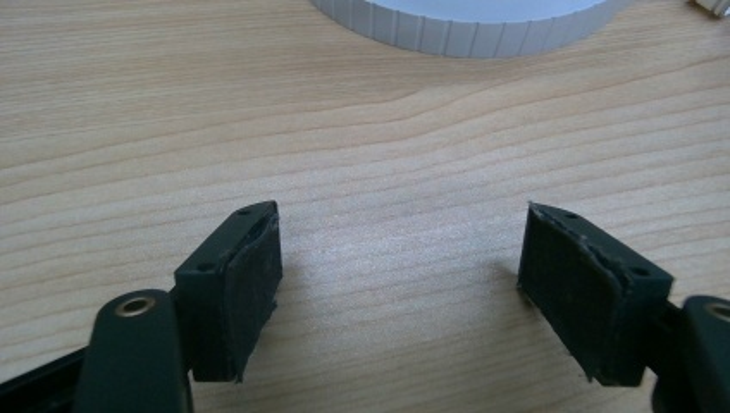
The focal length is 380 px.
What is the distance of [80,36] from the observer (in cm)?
15.7

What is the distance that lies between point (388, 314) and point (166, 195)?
0.079 meters

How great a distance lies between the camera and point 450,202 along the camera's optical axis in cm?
11.8

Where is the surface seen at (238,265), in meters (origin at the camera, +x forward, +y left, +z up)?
(0.068, 0.023, -0.011)

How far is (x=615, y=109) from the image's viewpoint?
0.450ft

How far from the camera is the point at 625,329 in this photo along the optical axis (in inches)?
2.48

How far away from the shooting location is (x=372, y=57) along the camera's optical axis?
5.95 inches

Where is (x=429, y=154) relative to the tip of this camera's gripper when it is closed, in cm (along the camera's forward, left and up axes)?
(1.3, -1.2, 2.5)

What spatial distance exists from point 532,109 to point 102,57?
0.563 feet

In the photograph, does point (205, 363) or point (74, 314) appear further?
point (74, 314)

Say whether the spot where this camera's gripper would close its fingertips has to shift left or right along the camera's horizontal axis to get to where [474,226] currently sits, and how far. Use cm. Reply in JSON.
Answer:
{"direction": "right", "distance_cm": 2.3}

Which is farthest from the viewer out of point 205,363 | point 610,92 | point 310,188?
point 610,92

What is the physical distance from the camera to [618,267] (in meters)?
0.063

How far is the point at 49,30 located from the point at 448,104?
173 mm

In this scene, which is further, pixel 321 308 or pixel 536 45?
pixel 536 45

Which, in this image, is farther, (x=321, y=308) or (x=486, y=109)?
(x=486, y=109)

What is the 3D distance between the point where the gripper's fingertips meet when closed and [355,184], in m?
0.021

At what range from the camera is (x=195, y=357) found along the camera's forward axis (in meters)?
0.066

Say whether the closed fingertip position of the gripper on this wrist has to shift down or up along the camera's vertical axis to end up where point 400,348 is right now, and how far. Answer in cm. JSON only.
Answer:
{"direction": "down", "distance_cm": 2.9}

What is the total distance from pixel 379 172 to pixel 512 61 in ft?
0.254

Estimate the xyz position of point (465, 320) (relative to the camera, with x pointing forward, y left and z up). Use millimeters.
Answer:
(99, -27, -30)

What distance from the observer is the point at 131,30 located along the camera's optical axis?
160 millimetres

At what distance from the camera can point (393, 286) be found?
0.104 m

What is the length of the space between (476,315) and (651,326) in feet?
0.140

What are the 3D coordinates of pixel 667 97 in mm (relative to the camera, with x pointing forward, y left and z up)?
(140, -114, 42)

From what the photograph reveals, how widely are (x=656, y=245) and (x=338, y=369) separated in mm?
99

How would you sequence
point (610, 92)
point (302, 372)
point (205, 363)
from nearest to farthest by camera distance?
point (205, 363) < point (302, 372) < point (610, 92)
